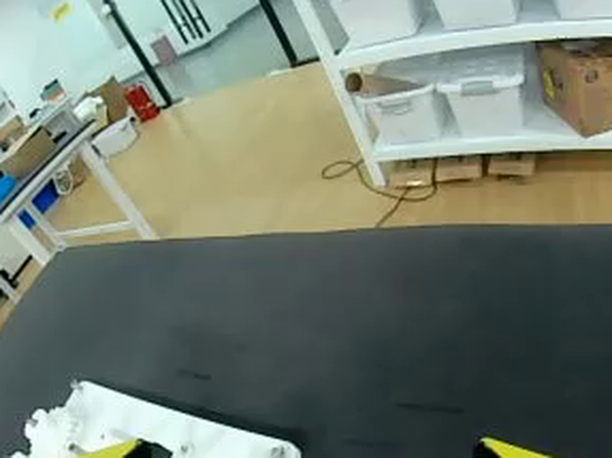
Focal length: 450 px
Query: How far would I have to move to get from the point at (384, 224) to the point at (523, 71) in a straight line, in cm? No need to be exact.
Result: About 69 cm apart.
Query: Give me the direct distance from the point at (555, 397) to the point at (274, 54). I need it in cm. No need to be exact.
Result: roughly 322 cm
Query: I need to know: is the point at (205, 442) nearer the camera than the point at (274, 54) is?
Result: Yes
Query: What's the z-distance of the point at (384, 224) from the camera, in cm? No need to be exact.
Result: Looks like 151 cm.
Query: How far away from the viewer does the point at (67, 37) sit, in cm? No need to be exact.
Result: That's 329 cm.
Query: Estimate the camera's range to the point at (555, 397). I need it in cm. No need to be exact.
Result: Its depth is about 24 cm.
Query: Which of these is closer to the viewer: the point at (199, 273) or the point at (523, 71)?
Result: The point at (199, 273) is nearer.
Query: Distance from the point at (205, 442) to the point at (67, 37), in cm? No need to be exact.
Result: My estimate is 404 cm.
